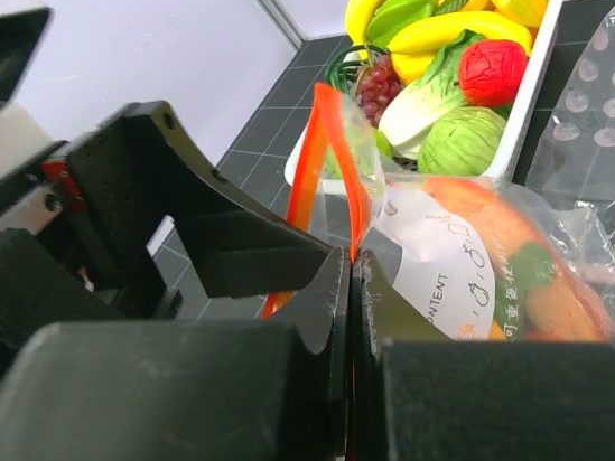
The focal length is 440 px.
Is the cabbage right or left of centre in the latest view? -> right
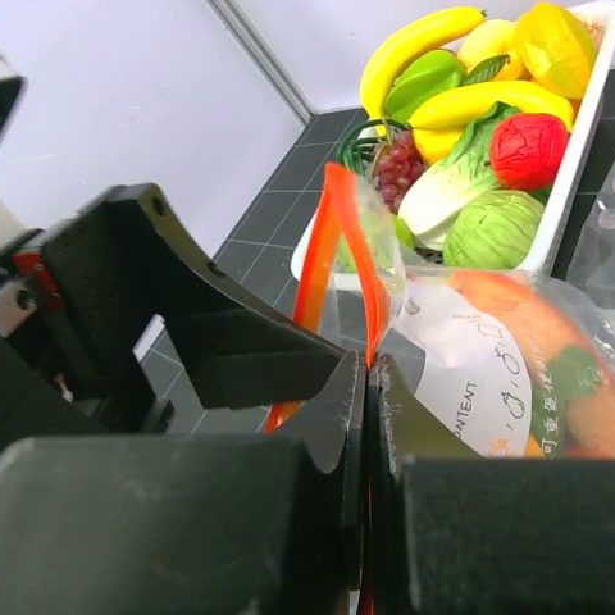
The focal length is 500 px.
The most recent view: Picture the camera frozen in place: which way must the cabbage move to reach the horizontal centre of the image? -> left
